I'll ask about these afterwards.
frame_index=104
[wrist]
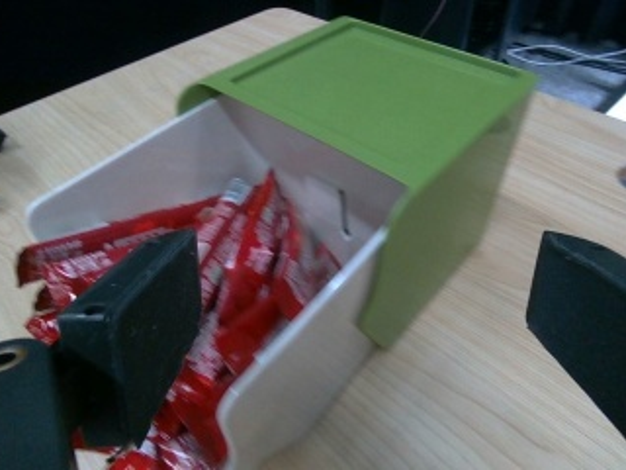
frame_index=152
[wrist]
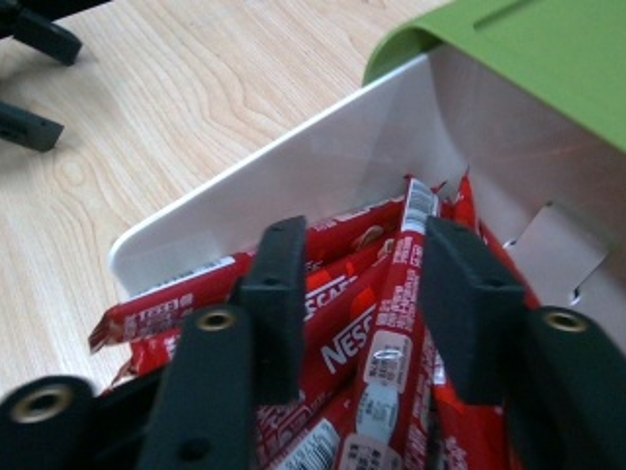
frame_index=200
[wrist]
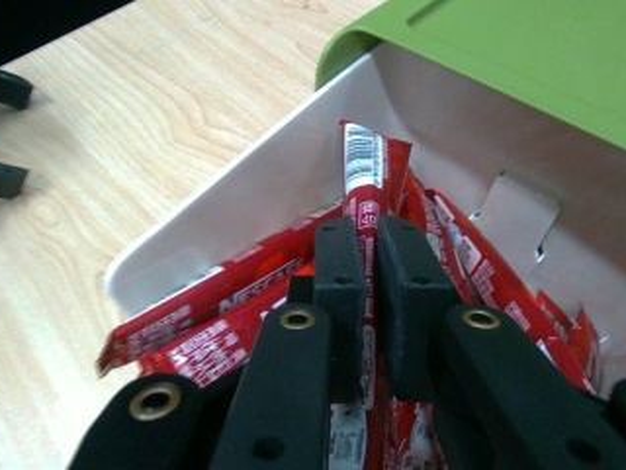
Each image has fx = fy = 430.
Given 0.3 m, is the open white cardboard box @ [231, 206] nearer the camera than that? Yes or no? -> Yes.
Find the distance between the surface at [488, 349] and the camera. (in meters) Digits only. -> 0.062
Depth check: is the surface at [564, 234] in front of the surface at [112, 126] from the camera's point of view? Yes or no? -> Yes.
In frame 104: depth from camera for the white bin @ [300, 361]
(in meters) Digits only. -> 0.159
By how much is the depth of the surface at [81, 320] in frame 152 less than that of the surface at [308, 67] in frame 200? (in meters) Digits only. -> 0.120
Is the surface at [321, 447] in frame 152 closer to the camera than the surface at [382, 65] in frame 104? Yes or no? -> Yes.
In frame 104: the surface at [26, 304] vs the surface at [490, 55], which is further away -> surface at [490, 55]
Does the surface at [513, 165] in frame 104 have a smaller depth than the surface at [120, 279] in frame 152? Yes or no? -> No.
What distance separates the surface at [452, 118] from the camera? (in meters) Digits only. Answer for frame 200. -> 0.160
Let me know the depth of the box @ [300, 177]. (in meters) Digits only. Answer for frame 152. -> 0.133
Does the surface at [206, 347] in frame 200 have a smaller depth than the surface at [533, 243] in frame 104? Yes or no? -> Yes.
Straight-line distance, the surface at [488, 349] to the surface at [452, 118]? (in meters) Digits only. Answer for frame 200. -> 0.119
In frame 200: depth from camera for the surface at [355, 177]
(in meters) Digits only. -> 0.128
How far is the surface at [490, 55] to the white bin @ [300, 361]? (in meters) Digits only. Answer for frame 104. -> 1.841
